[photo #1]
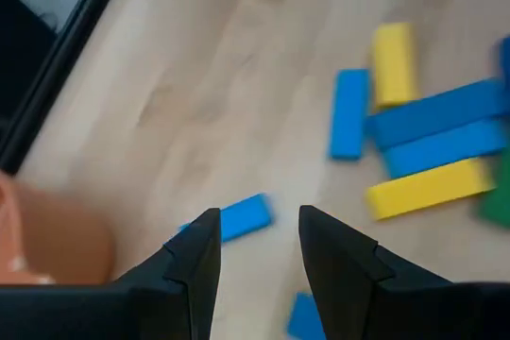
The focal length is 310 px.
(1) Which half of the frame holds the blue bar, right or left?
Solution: Right
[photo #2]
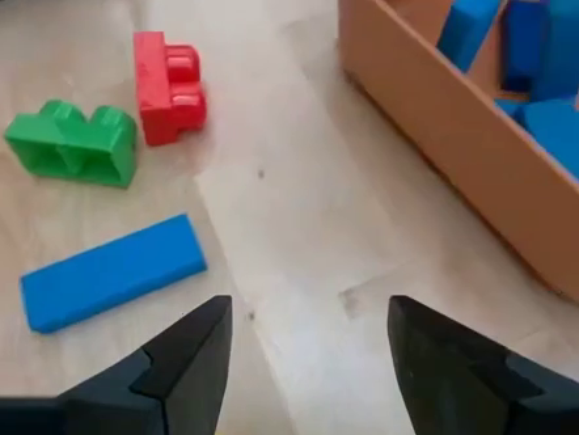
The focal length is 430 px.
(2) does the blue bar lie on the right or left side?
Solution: Left
